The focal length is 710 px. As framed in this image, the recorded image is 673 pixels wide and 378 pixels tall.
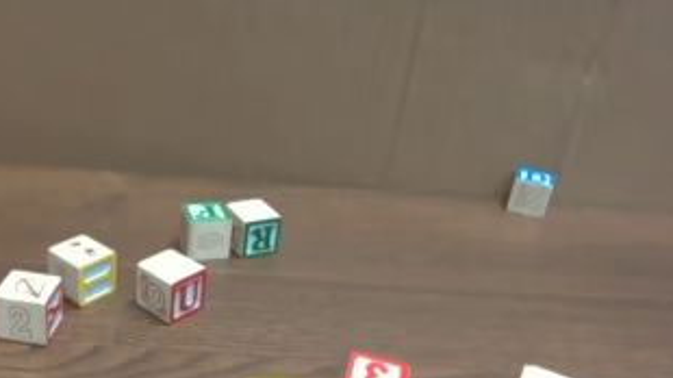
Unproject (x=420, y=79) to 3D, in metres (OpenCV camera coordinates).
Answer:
(0.065, -0.089, 0.621)

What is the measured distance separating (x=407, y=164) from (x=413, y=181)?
0.018 meters

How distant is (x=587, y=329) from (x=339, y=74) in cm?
27.5

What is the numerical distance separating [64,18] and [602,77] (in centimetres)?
44.6

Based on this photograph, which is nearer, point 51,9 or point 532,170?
point 51,9

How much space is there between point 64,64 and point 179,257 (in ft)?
0.851

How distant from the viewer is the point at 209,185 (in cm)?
60.7

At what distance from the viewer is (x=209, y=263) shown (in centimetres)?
48.1

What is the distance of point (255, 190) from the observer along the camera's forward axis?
24.24 inches

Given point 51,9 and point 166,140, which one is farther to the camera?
point 166,140

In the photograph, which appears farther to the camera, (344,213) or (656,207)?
(656,207)

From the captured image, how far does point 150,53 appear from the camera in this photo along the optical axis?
588 mm

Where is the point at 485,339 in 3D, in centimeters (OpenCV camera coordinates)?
(9.0, 9.4, 45.2)

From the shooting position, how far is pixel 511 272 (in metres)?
0.542

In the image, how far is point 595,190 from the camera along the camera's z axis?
2.236 feet

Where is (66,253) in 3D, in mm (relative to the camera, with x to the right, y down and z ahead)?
(-164, 38, 409)

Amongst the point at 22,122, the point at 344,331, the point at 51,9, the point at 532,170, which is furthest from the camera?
the point at 532,170

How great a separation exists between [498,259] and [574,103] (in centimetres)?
16.9

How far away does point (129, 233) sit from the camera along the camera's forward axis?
504 mm

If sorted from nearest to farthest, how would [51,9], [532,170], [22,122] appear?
1. [51,9]
2. [22,122]
3. [532,170]

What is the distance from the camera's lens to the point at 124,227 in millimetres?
514

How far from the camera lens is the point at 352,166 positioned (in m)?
0.645

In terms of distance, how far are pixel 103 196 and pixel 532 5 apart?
1.220 ft
